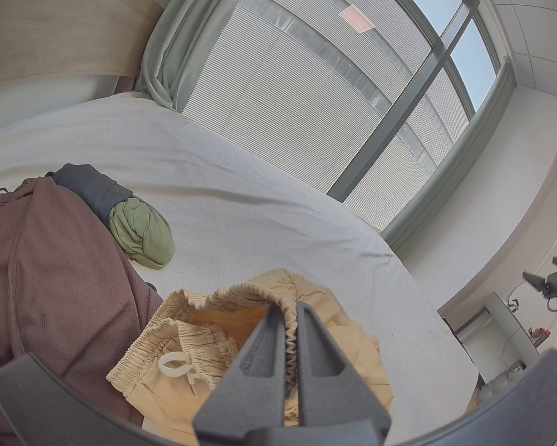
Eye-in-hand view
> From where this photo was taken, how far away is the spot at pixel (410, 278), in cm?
It's about 101.0 cm away.
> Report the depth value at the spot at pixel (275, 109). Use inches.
The depth is 43.2 in.
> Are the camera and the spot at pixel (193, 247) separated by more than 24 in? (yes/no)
no
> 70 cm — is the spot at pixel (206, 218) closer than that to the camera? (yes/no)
yes
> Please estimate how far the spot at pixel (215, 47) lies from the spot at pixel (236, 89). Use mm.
My estimate is 289 mm.
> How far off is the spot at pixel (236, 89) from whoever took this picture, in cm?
The spot at pixel (236, 89) sits about 97.2 cm away.
